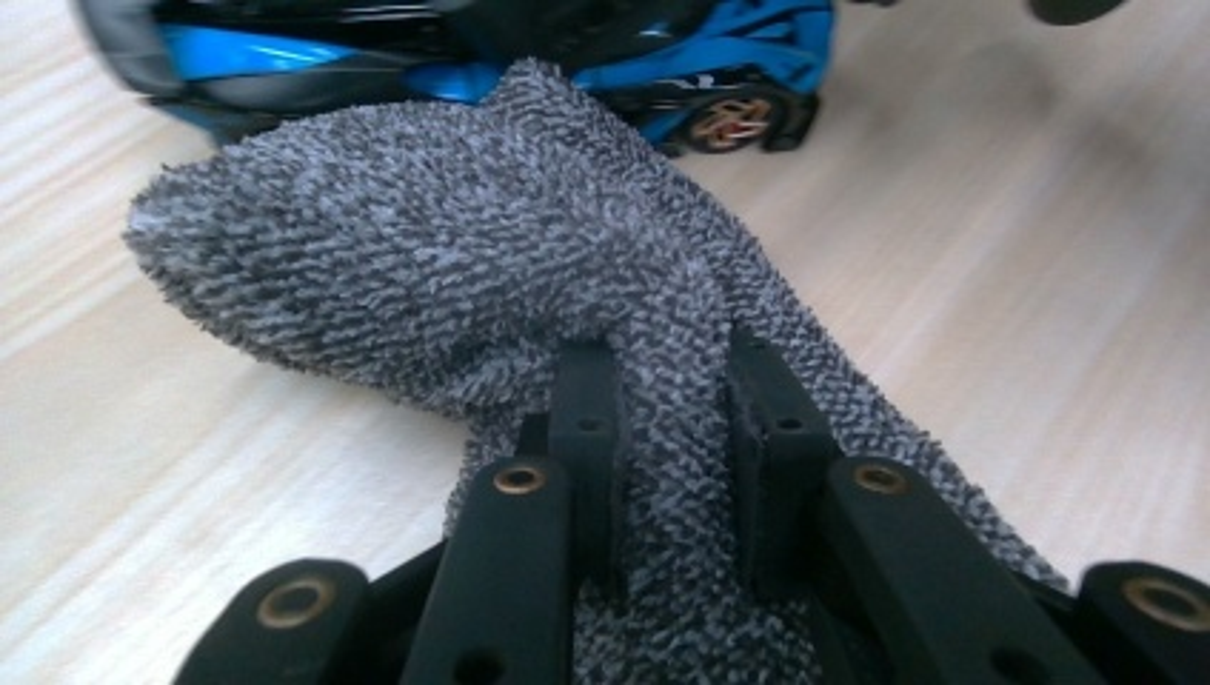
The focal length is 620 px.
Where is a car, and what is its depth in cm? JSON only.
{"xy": [703, 69], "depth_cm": 12.9}
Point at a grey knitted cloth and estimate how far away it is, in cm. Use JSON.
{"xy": [400, 241], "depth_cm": 7.3}
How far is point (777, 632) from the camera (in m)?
0.073
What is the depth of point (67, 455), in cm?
11.4
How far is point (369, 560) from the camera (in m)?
0.114
